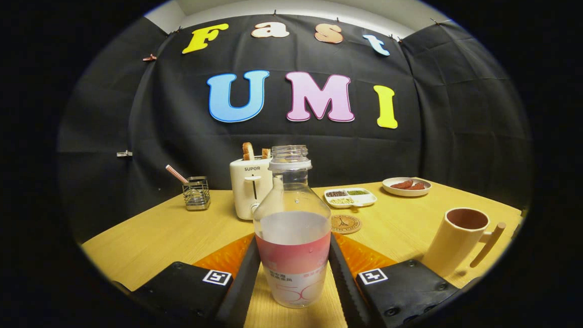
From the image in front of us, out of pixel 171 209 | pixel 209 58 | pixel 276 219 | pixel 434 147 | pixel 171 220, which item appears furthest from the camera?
pixel 434 147

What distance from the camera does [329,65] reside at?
0.756 m

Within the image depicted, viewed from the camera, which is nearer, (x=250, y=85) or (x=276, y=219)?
(x=276, y=219)

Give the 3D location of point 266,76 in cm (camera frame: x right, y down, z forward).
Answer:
(-12.7, -49.7, 70.4)

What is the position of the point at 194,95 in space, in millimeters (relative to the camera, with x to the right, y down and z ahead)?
(-486, -387, 649)

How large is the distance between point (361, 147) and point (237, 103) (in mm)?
667

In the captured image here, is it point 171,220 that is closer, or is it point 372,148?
point 171,220

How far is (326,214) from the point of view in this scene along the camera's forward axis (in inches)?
4.45

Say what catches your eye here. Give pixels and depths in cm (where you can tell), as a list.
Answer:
- round cork coaster [346,224]: 32.6 cm
- black cloth booth wall [172,130]: 63.8 cm
- cup [461,240]
- light wooden tabletop [161,236]
- bottle [293,230]: 10.1 cm

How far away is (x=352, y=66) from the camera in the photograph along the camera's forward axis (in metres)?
0.781

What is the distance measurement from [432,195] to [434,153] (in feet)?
2.127

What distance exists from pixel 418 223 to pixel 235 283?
40.9 cm

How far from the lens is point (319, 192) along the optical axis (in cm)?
60.3

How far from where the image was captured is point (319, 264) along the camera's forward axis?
10.7 cm

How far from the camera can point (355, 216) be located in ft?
1.222

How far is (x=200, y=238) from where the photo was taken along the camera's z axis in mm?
273

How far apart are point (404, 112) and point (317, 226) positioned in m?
1.143

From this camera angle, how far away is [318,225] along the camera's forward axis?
105 millimetres
